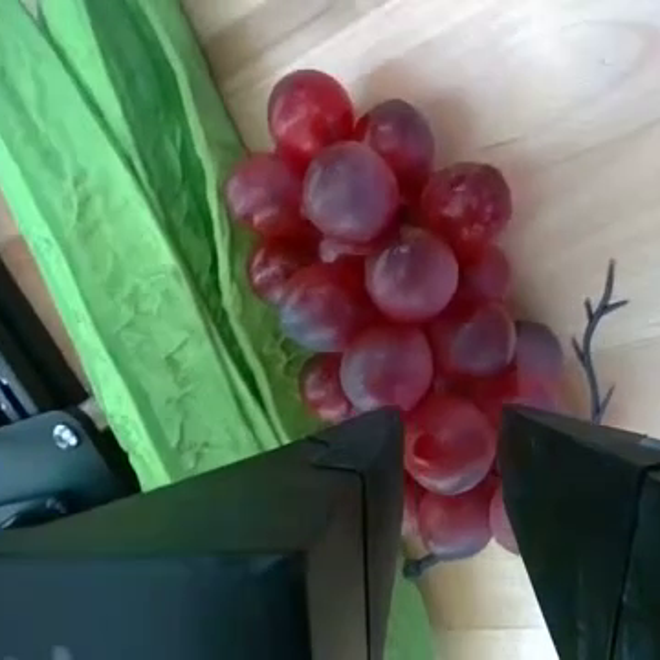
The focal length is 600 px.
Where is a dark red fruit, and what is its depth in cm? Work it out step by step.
Position in the image: (387, 365)
Opposite edges: (341, 367), (431, 367)
Size in the image = 431 - 341 = 90 px
True size ~ 1.9 cm
Depth = focal length * true size / size in the image = 600 * 1.9 / 90 = 12.7 cm
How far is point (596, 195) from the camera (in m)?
0.125
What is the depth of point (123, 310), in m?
0.145
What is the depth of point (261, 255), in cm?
14.0
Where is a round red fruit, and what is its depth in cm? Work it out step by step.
Position in the image: (308, 103)
Opposite edges: (272, 132), (345, 90)
Size in the image = sqrt((345 - 272)**2 + (132 - 90)**2) = 84 px
True size ~ 1.8 cm
Depth = focal length * true size / size in the image = 600 * 1.8 / 84 = 12.9 cm
